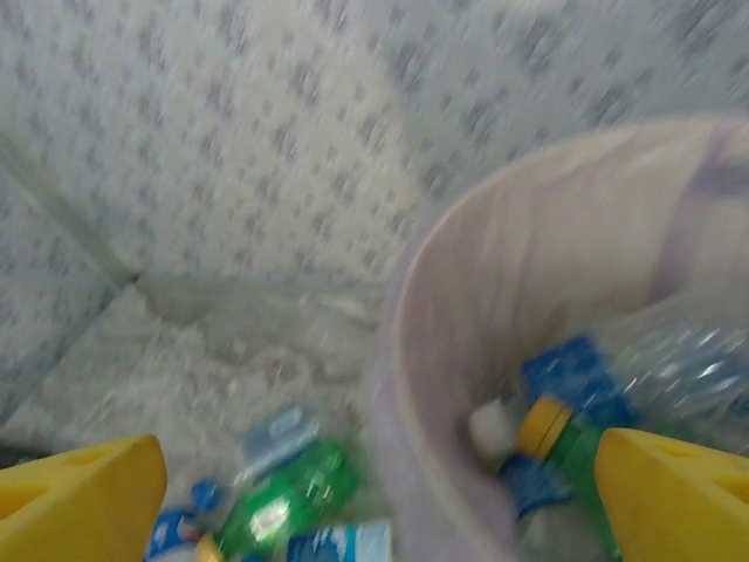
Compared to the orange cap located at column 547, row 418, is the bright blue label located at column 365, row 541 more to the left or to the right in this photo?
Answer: Left.
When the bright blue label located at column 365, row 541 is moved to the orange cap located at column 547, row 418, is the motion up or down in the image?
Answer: Up.
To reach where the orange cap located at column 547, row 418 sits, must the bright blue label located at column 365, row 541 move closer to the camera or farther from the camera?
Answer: Closer.
